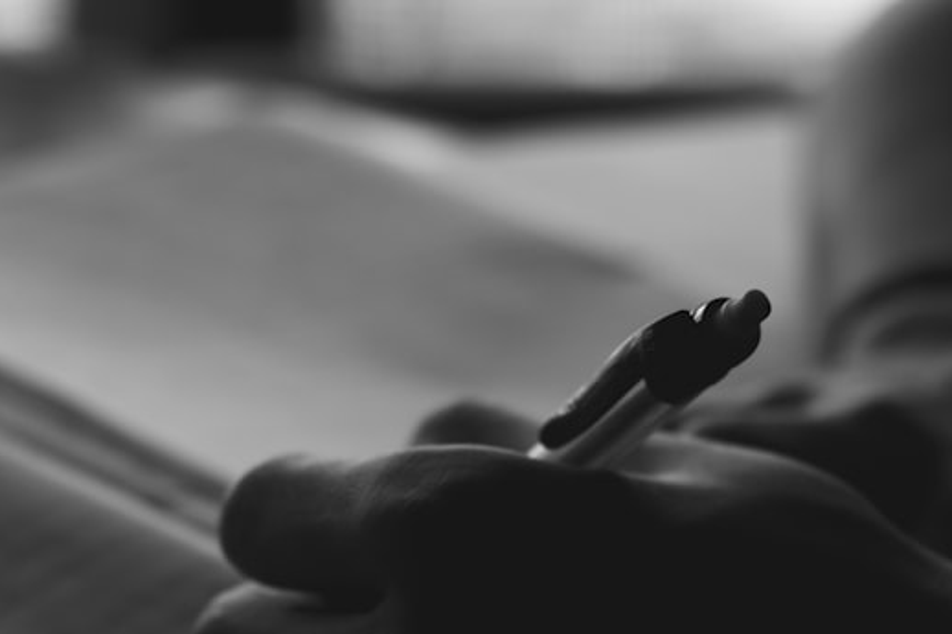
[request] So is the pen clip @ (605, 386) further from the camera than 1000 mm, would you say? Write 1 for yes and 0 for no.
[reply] 0
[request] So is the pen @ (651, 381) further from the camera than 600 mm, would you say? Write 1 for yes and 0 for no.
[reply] 0
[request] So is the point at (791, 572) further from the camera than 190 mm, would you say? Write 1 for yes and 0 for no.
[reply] 1
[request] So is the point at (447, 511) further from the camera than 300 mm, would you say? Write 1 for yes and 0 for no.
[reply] 1
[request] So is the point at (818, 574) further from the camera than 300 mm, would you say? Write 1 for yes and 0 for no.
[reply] 1
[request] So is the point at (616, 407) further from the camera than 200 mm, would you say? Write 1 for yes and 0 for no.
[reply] 1
